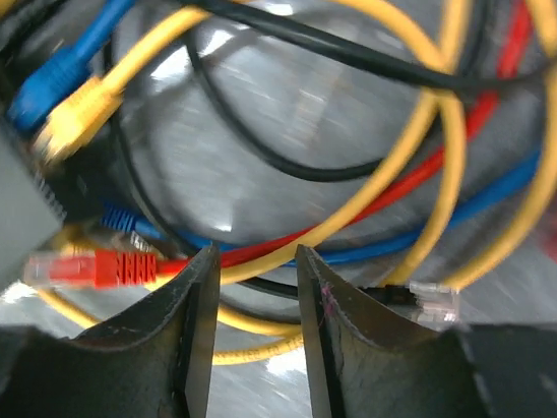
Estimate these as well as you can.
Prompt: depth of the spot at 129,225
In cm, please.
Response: 16.6 centimetres

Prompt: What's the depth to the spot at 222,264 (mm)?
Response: 159 millimetres

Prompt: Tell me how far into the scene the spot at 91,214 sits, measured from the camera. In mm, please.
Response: 159 millimetres

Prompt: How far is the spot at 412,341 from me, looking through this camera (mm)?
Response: 68 millimetres

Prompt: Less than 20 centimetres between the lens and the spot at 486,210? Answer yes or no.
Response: yes

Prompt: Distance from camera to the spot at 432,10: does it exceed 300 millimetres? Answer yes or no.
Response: no

